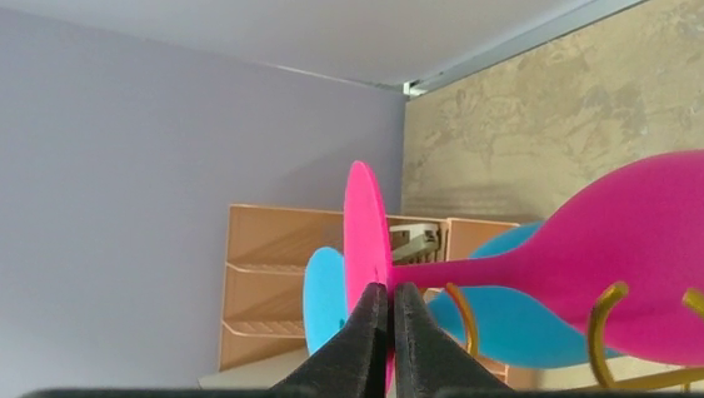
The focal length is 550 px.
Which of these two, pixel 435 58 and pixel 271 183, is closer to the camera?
pixel 435 58

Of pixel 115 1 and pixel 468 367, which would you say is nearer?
pixel 468 367

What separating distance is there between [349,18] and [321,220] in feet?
0.937

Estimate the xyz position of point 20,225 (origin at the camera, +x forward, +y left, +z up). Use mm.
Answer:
(699, 407, -34)

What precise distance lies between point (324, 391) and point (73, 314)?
2.423 feet

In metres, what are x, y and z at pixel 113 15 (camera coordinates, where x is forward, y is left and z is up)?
(0.701, 0.289, 0.222)

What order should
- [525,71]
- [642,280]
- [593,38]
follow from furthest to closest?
[525,71]
[593,38]
[642,280]

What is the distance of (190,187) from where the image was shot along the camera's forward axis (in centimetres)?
78.6

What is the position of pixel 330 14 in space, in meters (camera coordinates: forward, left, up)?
(0.649, 0.023, 0.213)

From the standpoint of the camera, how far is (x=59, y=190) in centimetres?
71.9

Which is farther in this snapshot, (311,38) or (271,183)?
(271,183)

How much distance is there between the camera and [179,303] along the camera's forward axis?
0.767 meters

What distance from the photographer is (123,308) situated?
2.420 ft

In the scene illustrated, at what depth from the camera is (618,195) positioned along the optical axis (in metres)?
0.151

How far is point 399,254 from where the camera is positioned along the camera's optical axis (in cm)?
80.7

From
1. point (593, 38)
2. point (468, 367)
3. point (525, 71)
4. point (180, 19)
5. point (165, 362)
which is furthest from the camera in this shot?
point (165, 362)

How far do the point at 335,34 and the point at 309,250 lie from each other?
298mm

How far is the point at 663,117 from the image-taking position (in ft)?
1.538

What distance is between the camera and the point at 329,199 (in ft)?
2.862

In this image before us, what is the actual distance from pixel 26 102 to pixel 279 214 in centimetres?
33.8

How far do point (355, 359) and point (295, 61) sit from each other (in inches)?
30.68

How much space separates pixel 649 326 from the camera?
0.141 metres
